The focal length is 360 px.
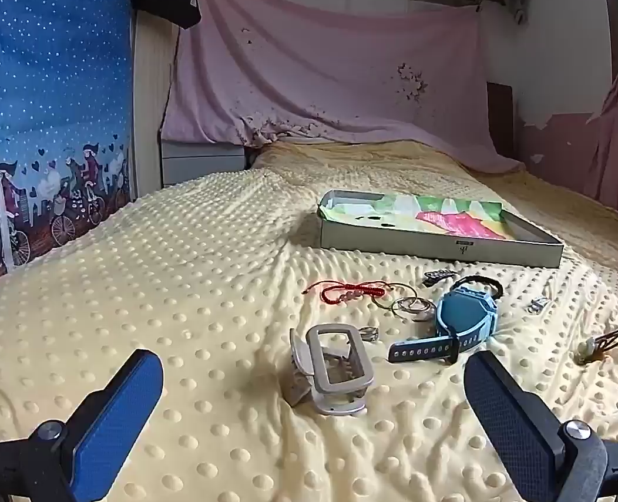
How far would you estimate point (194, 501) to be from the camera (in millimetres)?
146

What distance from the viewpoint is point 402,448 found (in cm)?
18.0

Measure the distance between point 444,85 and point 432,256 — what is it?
1733 mm

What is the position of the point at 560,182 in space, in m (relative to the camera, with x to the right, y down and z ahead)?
(1.213, -0.332, 1.418)

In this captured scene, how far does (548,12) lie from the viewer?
1267 mm

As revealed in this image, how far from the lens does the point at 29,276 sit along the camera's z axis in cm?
28.8

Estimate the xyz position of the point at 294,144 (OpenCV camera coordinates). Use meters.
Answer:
(-0.067, -0.468, 1.548)

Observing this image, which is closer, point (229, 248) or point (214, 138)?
point (229, 248)

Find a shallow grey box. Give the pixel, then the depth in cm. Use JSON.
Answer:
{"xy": [437, 246], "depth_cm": 42.9}

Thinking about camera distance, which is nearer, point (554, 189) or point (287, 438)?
point (287, 438)

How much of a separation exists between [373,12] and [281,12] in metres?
0.53

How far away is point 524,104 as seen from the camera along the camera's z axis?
1705 mm

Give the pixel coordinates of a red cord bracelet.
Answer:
(346, 291)

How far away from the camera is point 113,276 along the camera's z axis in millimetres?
323

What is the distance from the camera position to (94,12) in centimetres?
82.3

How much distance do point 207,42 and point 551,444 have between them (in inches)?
78.89

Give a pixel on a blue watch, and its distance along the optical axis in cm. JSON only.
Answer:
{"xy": [460, 319], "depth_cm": 28.0}

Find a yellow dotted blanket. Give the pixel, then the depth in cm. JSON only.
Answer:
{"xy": [212, 299], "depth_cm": 30.9}

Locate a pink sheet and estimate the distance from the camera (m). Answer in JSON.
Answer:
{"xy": [320, 76], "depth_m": 1.771}

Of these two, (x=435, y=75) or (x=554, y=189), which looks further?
(x=435, y=75)

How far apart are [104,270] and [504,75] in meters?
2.23

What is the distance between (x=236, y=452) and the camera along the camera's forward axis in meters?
0.18

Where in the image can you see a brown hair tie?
[608,339]
